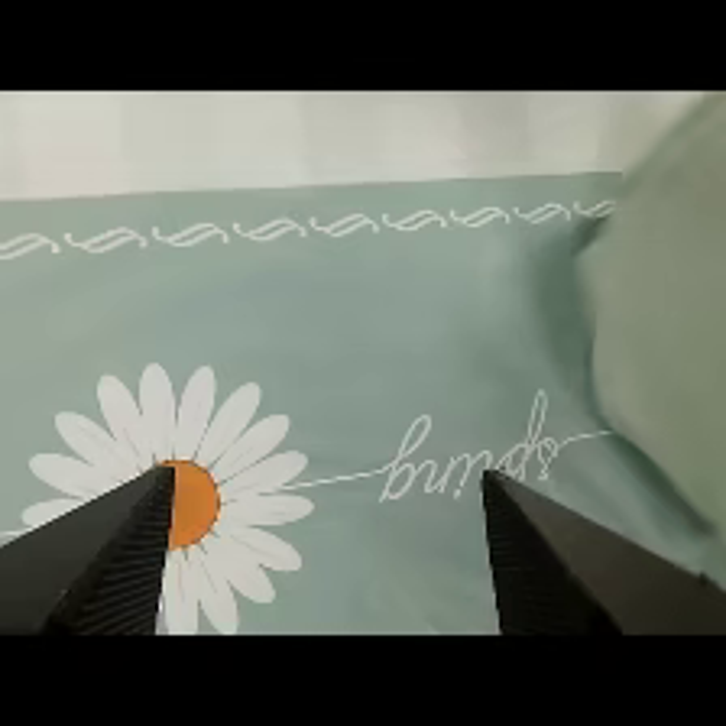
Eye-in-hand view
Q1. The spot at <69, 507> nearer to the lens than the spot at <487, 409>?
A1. yes

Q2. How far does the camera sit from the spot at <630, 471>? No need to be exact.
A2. approximately 0.40 m

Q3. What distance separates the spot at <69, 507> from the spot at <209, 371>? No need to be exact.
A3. approximately 0.08 m

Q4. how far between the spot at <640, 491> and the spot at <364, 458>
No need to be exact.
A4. approximately 0.16 m

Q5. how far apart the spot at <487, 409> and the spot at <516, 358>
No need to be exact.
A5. approximately 0.03 m

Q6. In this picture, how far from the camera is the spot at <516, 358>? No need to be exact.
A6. approximately 0.38 m

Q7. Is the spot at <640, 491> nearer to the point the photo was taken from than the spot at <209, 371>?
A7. no

